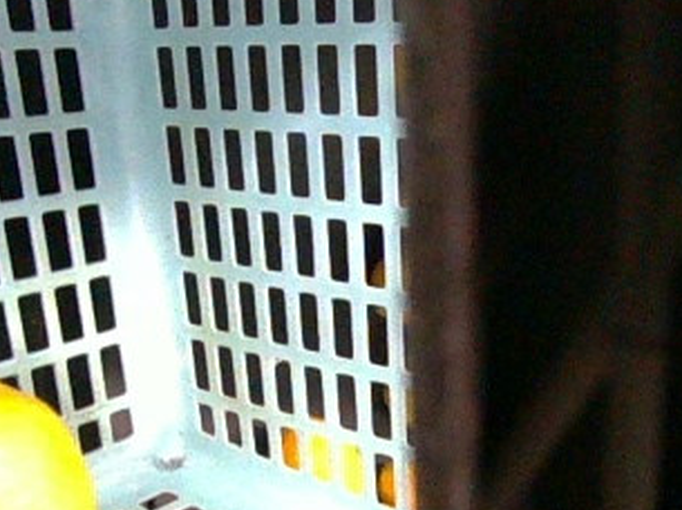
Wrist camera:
- Looking at this photo, what's the depth of the spot at pixel (x=229, y=392)?
- About 354 mm
- Is the spot at pixel (x=356, y=137) nearer the camera than the spot at pixel (x=108, y=361), or is it the reverse?
- The spot at pixel (x=356, y=137)
- Which is nearer to us in this shot, the spot at pixel (x=327, y=235) or the spot at pixel (x=110, y=267)?
- The spot at pixel (x=327, y=235)
- Looking at this photo, what's the depth of the spot at pixel (x=133, y=171)?
- About 355 mm
